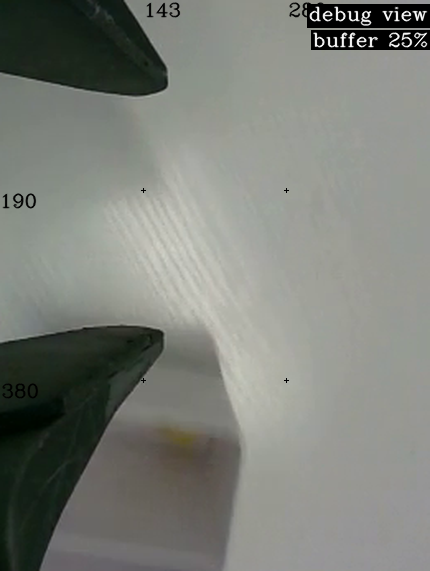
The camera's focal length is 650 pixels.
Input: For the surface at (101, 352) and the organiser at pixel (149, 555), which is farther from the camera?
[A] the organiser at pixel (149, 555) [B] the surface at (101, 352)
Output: A
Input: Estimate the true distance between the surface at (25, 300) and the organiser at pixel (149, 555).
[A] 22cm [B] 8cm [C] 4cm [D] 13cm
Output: D
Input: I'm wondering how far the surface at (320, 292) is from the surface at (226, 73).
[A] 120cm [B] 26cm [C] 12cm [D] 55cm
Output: C
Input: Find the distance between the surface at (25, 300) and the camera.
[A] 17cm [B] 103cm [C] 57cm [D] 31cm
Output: D
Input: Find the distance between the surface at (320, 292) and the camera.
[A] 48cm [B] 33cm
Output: B
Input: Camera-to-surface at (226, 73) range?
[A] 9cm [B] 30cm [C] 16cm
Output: B
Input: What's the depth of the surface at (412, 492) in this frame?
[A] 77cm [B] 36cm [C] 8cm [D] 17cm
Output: B
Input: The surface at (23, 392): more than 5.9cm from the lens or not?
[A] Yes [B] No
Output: A
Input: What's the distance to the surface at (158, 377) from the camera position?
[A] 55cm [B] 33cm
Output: B
